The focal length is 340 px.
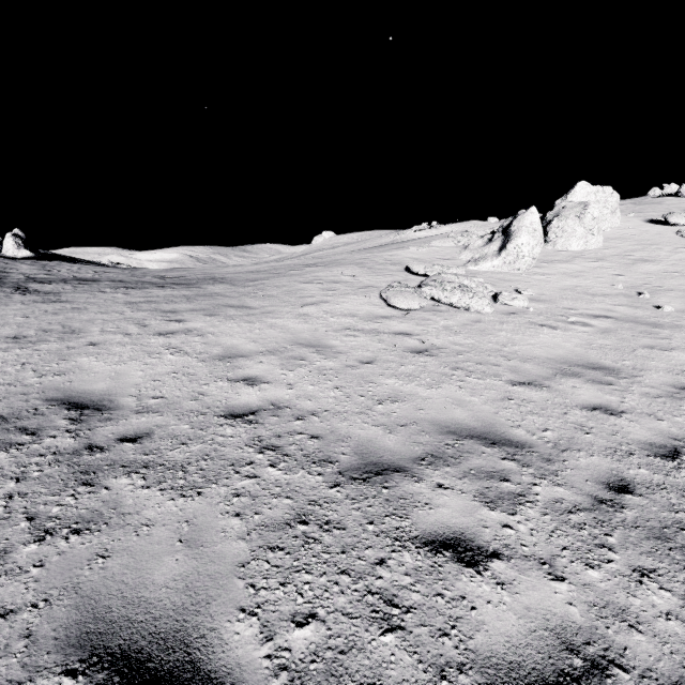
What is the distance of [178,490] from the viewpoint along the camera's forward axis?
353 centimetres

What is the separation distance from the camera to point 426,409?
210 inches

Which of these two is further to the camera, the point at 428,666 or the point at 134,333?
the point at 134,333

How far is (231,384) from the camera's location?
5871 mm

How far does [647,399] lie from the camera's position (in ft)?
19.5

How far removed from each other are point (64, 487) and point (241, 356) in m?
3.70

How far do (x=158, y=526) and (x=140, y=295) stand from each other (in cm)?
1119

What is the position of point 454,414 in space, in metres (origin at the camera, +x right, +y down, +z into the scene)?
(1.71, 1.10, 5.22)

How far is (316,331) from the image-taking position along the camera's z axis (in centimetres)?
843

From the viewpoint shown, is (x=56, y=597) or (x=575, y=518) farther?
(x=575, y=518)

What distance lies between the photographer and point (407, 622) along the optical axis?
2.45 meters

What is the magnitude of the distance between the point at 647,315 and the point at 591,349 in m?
4.11

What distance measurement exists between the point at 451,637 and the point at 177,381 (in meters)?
5.24

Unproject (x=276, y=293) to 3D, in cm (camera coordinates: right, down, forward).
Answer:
(-232, -172, 1209)

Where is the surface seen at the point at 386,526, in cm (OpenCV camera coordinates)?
(42, 172, 321)

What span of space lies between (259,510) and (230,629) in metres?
1.05

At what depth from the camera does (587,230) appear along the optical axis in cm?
1559

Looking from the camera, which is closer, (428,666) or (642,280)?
(428,666)

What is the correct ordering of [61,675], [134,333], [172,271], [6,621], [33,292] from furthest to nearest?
[172,271] → [33,292] → [134,333] → [6,621] → [61,675]

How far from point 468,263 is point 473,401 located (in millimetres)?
11048

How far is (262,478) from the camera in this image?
12.3 feet

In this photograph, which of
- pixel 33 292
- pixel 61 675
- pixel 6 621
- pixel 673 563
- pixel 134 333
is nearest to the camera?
pixel 61 675

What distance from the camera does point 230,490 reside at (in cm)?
356
